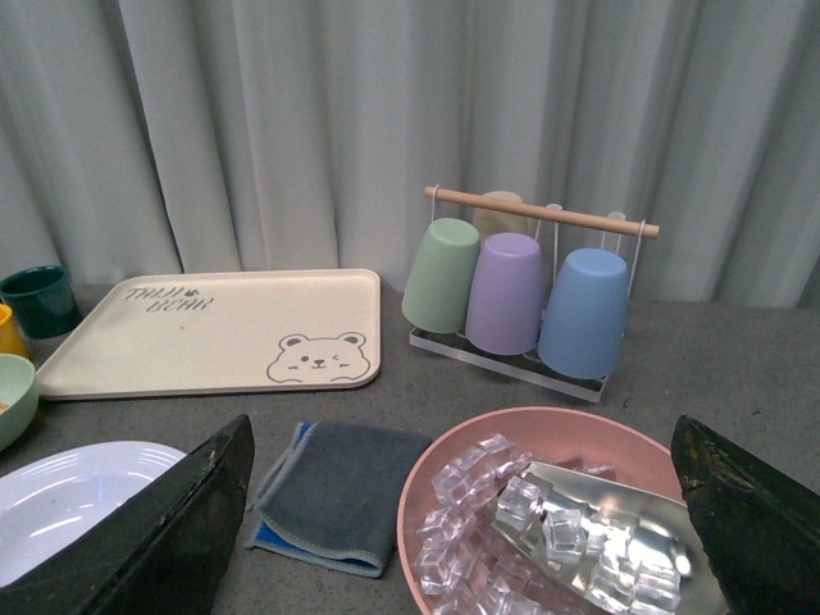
Operator: For the next grasp on the cloth at column 326, row 500, shift left or shift right?
Robot: left
Operator: The plate at column 55, row 499 — how much sideways and how much up or down to line up? Measure in centimeters. Count right and up as positive.
Robot: -29.4, -26.3
Operator: In the wrist camera, up or down from the end effector centerline, how far is the cloth at column 326, row 500? Measure in centimeters. Use signs: + is up.
Robot: -26.9
Operator: how far forward along the approach axis is the plate at column 55, row 499 relative to the finger tips
Measure in centimeters.
Robot: 20.0
